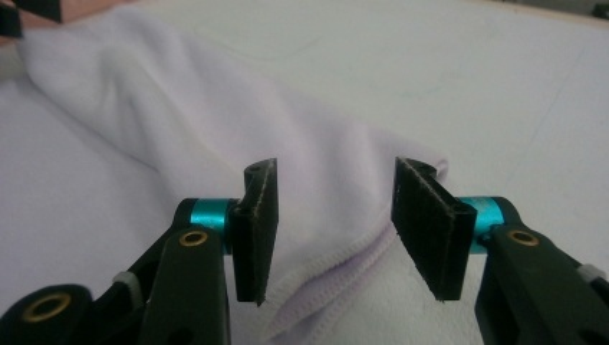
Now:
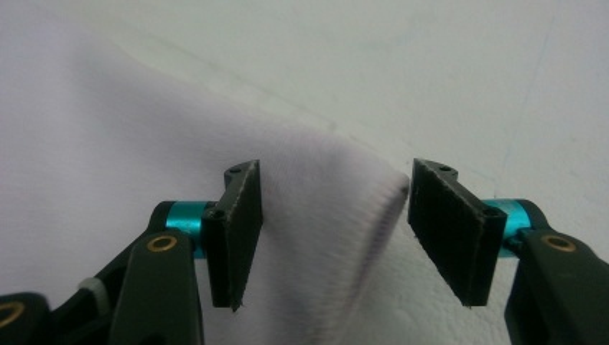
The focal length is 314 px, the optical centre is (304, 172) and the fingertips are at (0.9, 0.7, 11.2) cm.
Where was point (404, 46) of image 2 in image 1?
[435, 95]
